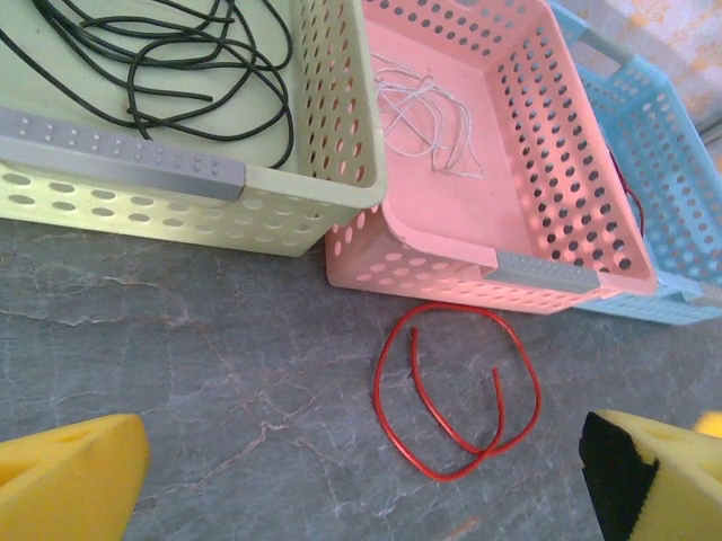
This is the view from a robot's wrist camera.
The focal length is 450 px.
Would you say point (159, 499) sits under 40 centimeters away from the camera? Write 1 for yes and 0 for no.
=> 1
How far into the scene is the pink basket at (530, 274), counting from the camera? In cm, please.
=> 22.7 centimeters.
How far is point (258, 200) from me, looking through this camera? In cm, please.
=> 19.1 centimeters.
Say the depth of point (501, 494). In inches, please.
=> 10.4 inches.
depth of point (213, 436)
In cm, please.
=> 20.3 centimeters.
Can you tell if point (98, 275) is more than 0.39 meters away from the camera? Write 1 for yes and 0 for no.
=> 0
